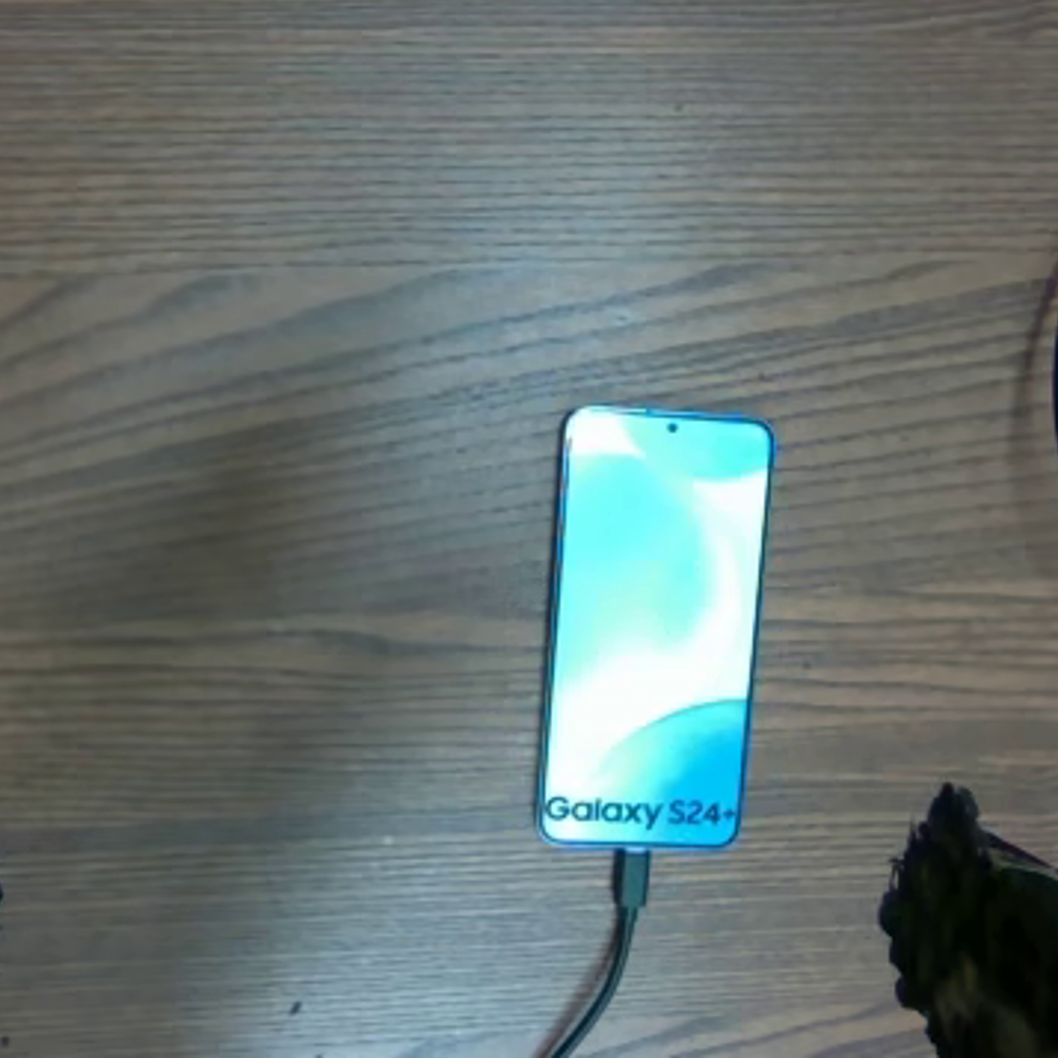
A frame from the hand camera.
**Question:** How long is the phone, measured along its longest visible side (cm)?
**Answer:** 16 centimeters

